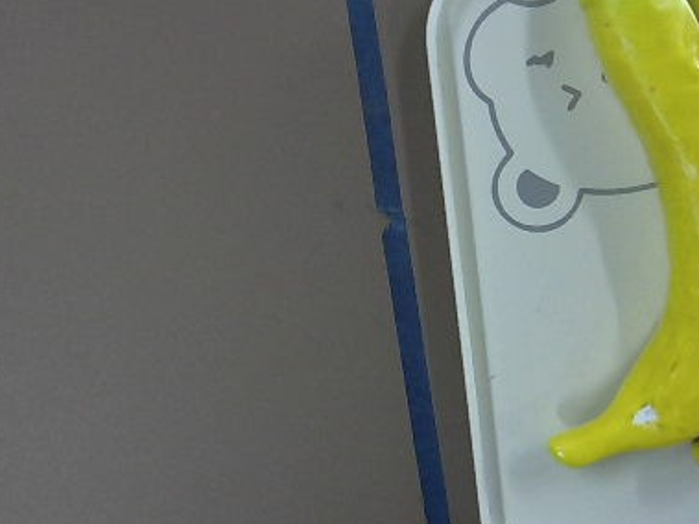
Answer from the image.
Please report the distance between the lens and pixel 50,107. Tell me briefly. Approximately 329 millimeters.
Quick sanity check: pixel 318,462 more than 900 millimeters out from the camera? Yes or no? no
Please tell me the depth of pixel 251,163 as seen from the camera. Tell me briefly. Maybe 336 millimeters.
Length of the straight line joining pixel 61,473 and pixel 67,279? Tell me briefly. About 83 millimeters apart.
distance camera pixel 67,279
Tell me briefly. Estimated at 341 millimeters.
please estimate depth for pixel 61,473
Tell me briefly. 355 millimeters.
